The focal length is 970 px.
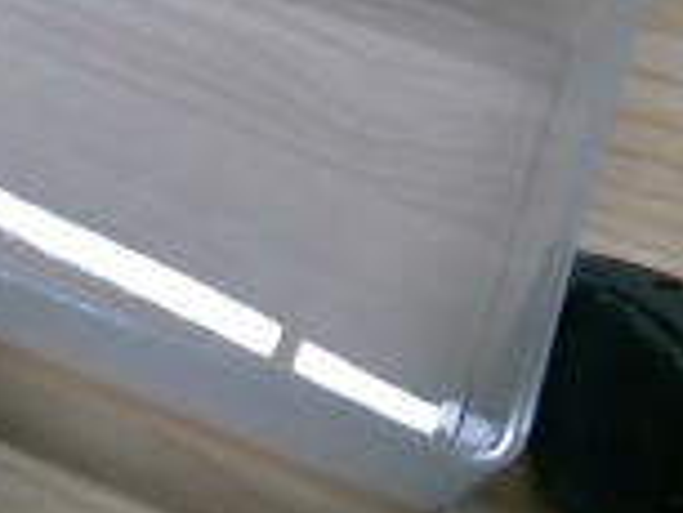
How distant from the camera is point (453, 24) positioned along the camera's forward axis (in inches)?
5.44

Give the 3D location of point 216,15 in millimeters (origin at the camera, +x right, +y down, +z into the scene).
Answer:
(-17, -33, 132)

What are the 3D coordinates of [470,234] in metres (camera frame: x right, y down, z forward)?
(0.015, -0.003, 0.123)

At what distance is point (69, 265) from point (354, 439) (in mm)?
38

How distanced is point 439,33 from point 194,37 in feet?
0.109

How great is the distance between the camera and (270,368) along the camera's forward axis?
4.32 inches

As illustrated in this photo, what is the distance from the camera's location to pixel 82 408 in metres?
0.103

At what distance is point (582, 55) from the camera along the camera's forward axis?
5.48 inches

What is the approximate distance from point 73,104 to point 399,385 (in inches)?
2.11

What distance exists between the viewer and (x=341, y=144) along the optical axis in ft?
0.412

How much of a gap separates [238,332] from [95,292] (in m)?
0.017

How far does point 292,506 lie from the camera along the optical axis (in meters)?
0.103

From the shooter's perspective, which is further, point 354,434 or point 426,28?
point 426,28

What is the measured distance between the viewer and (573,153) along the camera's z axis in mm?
131

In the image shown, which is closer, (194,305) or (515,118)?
(194,305)

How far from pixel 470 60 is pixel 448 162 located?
1.7 cm

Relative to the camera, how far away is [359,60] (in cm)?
13.2

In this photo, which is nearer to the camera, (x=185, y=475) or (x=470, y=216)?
(x=185, y=475)

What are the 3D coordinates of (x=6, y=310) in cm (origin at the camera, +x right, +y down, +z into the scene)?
(-3.8, 0.6, 10.7)

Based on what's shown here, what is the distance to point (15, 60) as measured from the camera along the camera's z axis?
0.123 metres

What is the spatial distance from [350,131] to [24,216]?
0.140 feet
